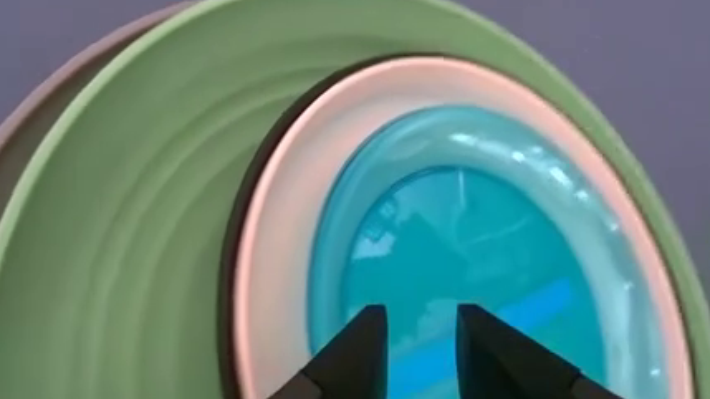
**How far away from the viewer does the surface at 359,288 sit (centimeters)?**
About 17.0 centimeters from the camera.

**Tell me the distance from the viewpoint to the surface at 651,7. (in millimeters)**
384 millimeters.

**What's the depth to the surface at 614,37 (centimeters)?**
34.4 centimeters from the camera.

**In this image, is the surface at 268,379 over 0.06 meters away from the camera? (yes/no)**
yes

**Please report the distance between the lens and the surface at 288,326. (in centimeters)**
Close to 14.4 centimeters.

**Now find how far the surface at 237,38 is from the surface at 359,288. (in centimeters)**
About 8.4 centimeters.

